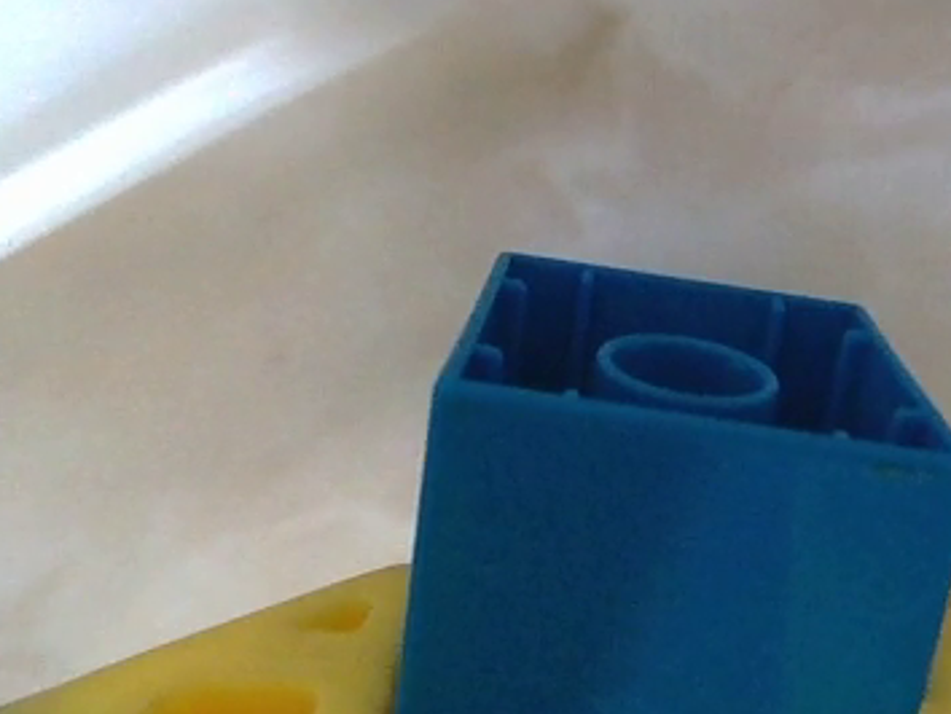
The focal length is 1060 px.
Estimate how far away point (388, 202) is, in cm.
10.8
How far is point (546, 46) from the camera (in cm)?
10.4
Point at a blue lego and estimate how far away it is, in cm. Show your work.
Location: (697, 492)
Edges: (417, 546), (945, 612)
Apparent size = √((945 − 417)² + (612 − 546)²) = 532 px
Actual size ≈ 3.2 cm
Distance from the camera = focal length × actual size ÷ apparent size = 1060 × 3.2 ÷ 532 = 6.4 cm
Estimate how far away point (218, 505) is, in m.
0.116
